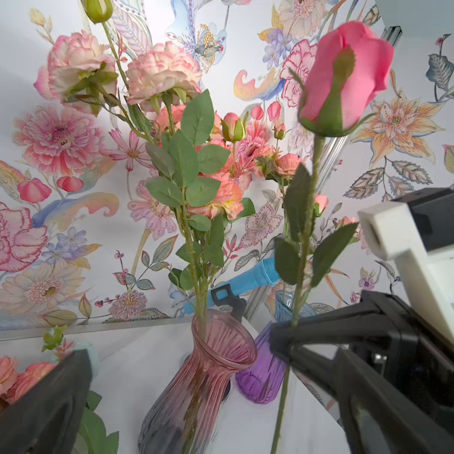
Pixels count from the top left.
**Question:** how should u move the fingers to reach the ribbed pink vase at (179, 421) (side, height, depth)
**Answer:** Left 4.5 centimeters, down 29.2 centimeters and forward 13.0 centimeters.

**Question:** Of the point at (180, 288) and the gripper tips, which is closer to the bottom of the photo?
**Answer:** The gripper tips.

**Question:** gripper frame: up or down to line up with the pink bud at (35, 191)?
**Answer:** Down.

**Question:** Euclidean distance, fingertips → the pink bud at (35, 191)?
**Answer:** 43.6 centimeters.

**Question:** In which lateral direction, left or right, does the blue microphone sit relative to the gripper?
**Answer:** Right.

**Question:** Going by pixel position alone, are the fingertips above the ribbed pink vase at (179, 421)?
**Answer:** Yes.

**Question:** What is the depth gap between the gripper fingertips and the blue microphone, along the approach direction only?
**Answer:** 32.7 centimeters.

